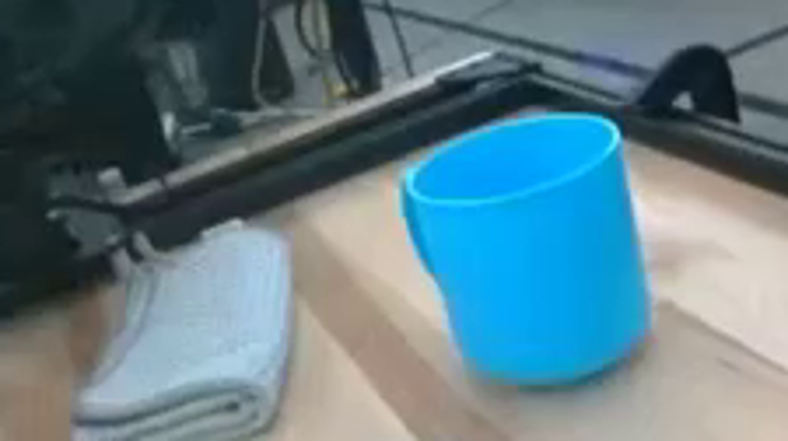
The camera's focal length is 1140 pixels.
Q1. The blue mug: how wide?
A1. 82 mm

Q2. between the grey cloth and the blue mug which is further from camera
A2. The grey cloth

